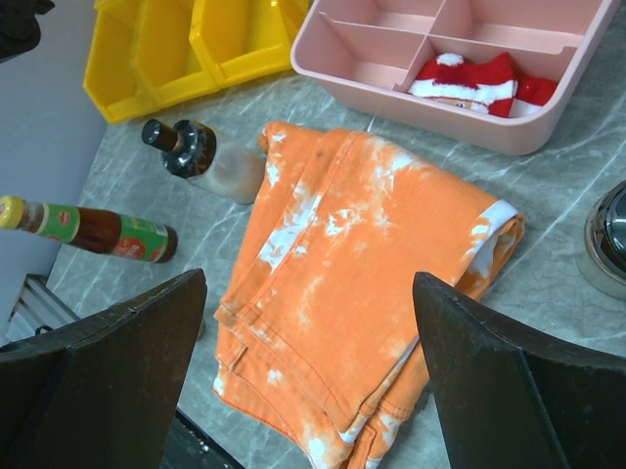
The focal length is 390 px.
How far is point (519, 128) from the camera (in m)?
0.255
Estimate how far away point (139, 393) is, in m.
0.097
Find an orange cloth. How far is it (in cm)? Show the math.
Pixel: (320, 357)
Edges: (248, 413), (411, 154)
Apparent span = sqrt((411 - 248)**2 + (413 - 154)**2) = 306 px
Real span ~ 28.8 cm
Distance from the camera = focal length * real span / apparent span = 390 * 28.8 / 306 = 36.7 cm
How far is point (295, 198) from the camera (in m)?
0.375
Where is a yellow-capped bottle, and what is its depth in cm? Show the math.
Pixel: (101, 232)
Edges: (84, 249), (90, 208)
Apparent span = sqrt((90 - 84)**2 + (249 - 208)**2) = 41 px
Real span ~ 4.6 cm
Distance from the camera = focal length * real span / apparent span = 390 * 4.6 / 41 = 43.8 cm
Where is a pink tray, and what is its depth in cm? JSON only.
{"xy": [366, 49], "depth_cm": 38.8}
